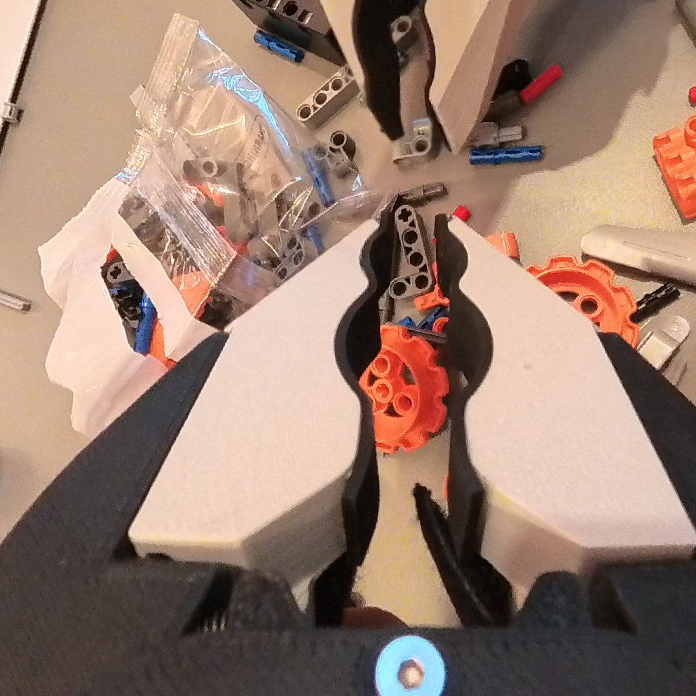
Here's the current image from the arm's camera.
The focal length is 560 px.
**Question:** distance the spot at pixel (332, 570) and the spot at pixel (50, 247)
a. 0.09 m
b. 0.16 m
**Answer:** b

**Question:** please estimate depth for the spot at pixel (302, 161)
a. 0.11 m
b. 0.19 m
c. 0.34 m
d. 0.61 m
**Answer:** b

**Question:** What depth does the camera see the spot at pixel (50, 247) at?
a. 0.04 m
b. 0.13 m
c. 0.08 m
d. 0.24 m
**Answer:** d

**Question:** Let me know whether the spot at pixel (160, 300) is farther from the camera than 0.39 m.
a. No
b. Yes
**Answer:** a

**Question:** I need the actual distance from the spot at pixel (313, 488) to the spot at pixel (302, 161), not the on-screen one.
a. 0.10 m
b. 0.07 m
c. 0.05 m
d. 0.15 m
**Answer:** d

**Question:** How far off is the spot at pixel (332, 570) from whoever took this picture?
a. 0.19 m
b. 0.31 m
c. 0.12 m
d. 0.50 m
**Answer:** a

